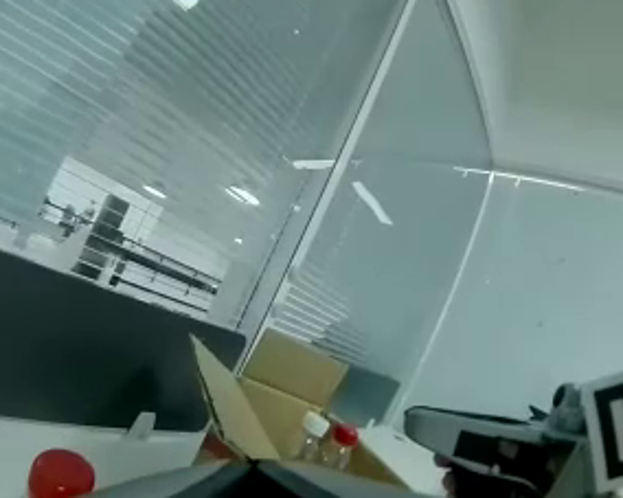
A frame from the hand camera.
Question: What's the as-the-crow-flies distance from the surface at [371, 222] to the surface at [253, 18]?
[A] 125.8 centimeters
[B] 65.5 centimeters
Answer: B

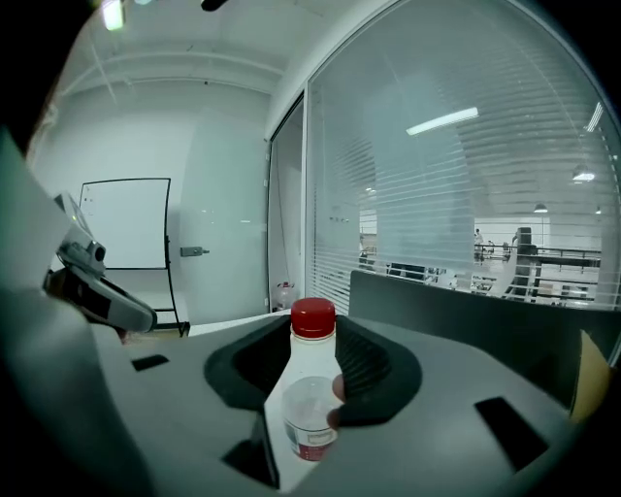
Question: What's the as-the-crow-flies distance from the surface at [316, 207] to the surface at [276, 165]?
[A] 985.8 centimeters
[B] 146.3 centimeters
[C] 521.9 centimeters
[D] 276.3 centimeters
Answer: B

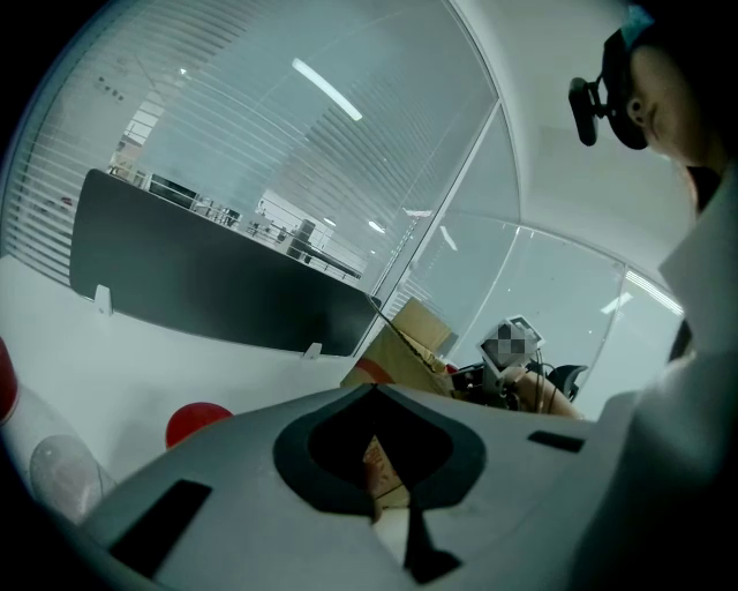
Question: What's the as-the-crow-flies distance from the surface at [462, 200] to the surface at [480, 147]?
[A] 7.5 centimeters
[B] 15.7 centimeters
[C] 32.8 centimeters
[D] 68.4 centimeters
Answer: C

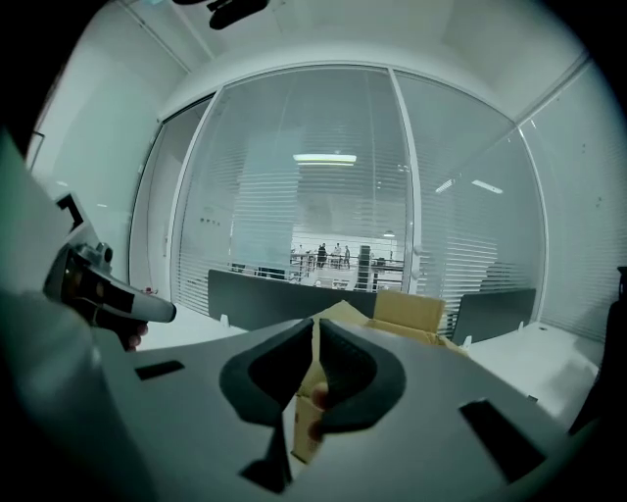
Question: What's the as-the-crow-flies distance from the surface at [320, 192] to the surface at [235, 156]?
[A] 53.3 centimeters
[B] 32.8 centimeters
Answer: A

